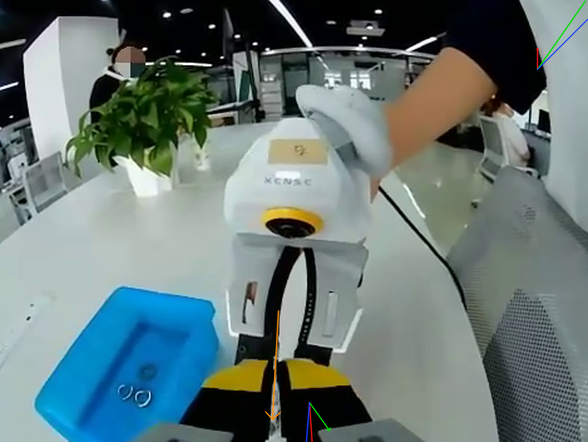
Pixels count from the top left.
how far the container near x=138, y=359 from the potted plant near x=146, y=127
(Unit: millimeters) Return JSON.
{"result_mm": 469}
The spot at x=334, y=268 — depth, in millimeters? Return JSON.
{"result_mm": 155}
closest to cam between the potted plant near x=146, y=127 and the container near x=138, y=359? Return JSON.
{"result": "container"}
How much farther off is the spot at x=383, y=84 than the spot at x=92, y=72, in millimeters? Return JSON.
{"result_mm": 3158}
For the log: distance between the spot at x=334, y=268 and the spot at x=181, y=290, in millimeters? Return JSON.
{"result_mm": 229}
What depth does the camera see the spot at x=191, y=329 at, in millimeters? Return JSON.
{"result_mm": 231}
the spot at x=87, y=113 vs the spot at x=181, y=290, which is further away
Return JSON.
{"result": "spot at x=87, y=113"}
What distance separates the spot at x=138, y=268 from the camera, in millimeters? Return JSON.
{"result_mm": 345}
